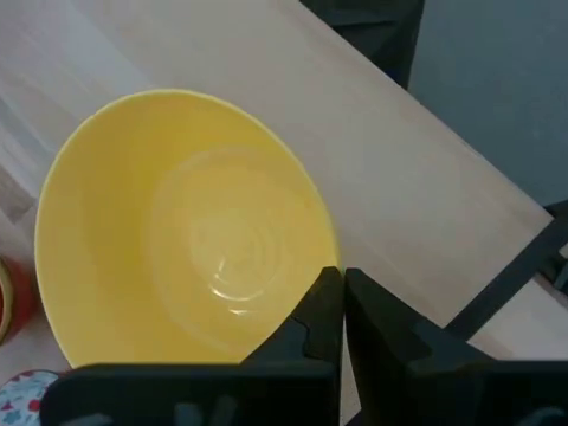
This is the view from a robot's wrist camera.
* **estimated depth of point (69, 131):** 0.284 meters
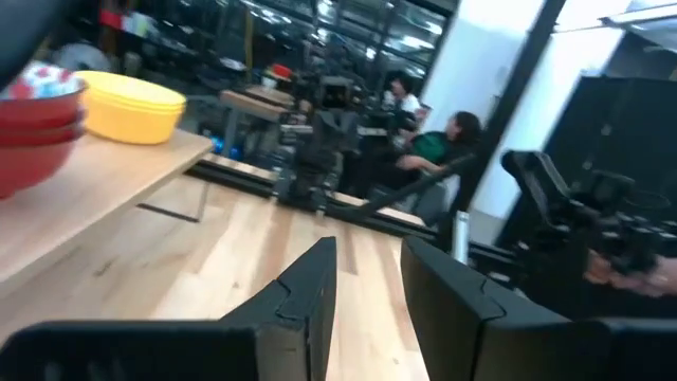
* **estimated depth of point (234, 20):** 3.875 meters
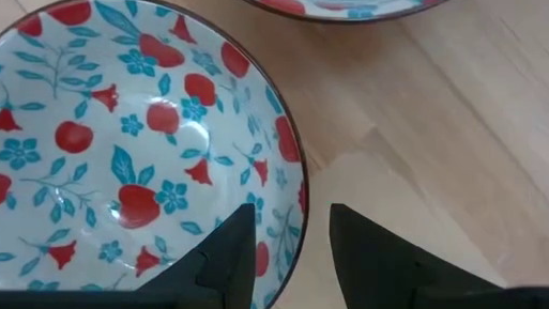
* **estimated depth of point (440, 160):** 0.150 meters
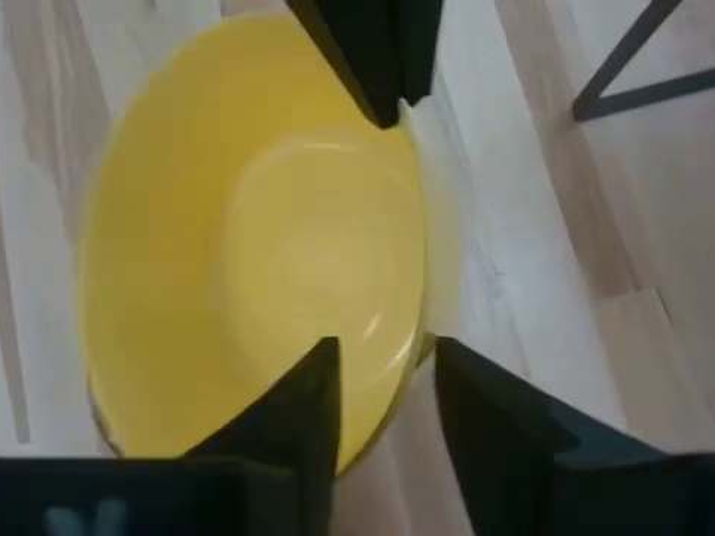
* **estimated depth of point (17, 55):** 0.335 meters
